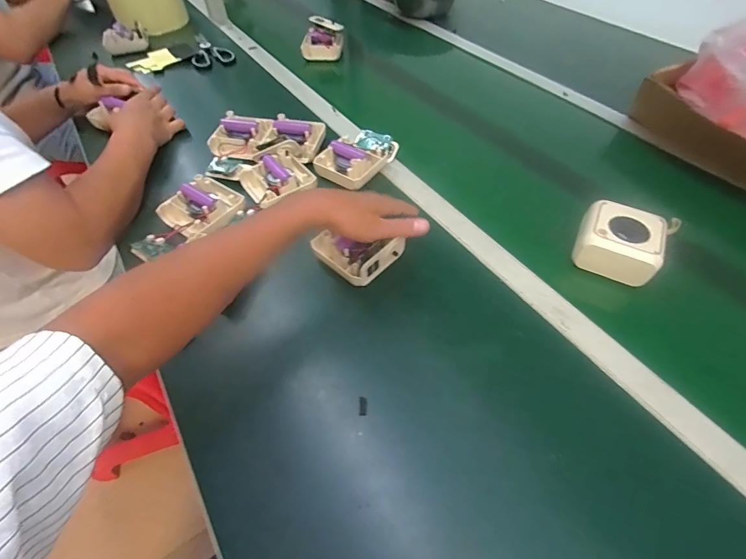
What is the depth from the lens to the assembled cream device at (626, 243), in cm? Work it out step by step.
Edge pixels: (578, 228), (664, 257)
True size parallel to the image plane ~ 11.2 cm
Apparent size = sqrt((664 - 578)**2 + (257 - 228)**2) = 91 px
Focal length ~ 370 px
Distance = focal length * true size / apparent size = 370 * 11.2 / 91 = 45.5 cm
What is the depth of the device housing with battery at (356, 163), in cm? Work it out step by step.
Edge pixels: (331, 181), (386, 134)
True size parallel to the image plane ~ 11.8 cm
Apparent size = sqrt((386 - 331)**2 + (181 - 134)**2) = 72 px
Distance = focal length * true size / apparent size = 370 * 11.8 / 72 = 60.6 cm
